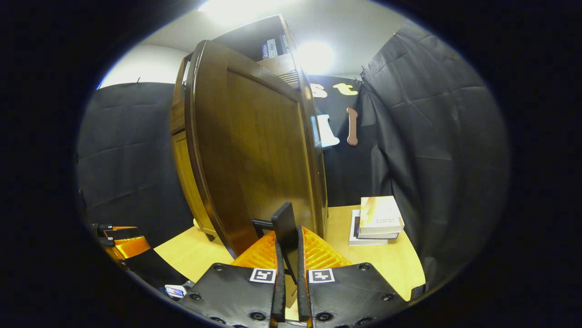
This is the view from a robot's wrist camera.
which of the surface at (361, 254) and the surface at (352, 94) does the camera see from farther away the surface at (352, 94)
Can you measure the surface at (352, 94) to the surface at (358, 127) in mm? 363 millimetres
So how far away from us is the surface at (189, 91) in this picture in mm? 80 millimetres
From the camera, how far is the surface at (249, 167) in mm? 150 millimetres
